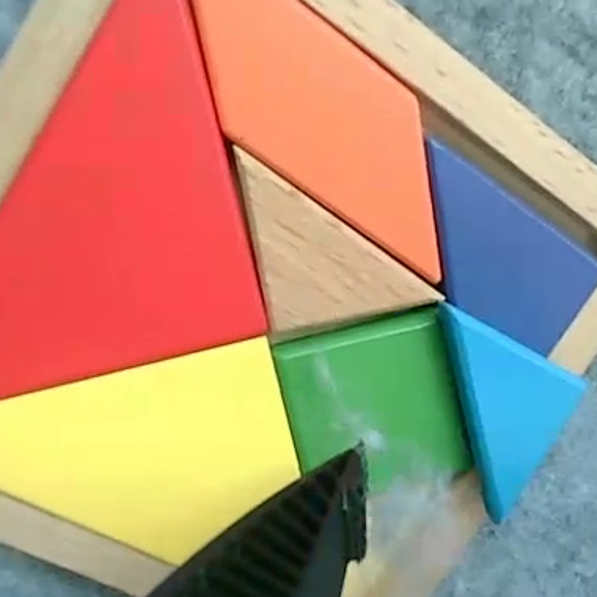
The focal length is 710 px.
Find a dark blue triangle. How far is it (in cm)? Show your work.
Pixel: (509, 256)
Edges: (449, 302), (522, 200)
Size in pixels = √((522 − 449)² + (302 − 200)²) = 125 px
Actual size ≈ 2.4 cm
Distance from the camera = focal length × actual size / size in pixels = 710 × 2.4 / 125 = 13.6 cm
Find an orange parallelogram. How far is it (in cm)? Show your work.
Pixel: (314, 117)
Edges: (283, 175), (373, 60)
Size in pixels = √((373 − 283)² + (175 − 60)²) = 146 px
Actual size ≈ 2.6 cm
Distance from the camera = focal length × actual size / size in pixels = 710 × 2.6 / 146 = 12.6 cm
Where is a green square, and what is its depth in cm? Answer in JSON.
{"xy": [377, 398], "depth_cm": 14.3}
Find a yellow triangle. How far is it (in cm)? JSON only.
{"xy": [126, 445], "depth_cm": 13.1}
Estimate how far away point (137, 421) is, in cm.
13.0
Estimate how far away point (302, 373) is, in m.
0.14
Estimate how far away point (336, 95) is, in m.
0.12
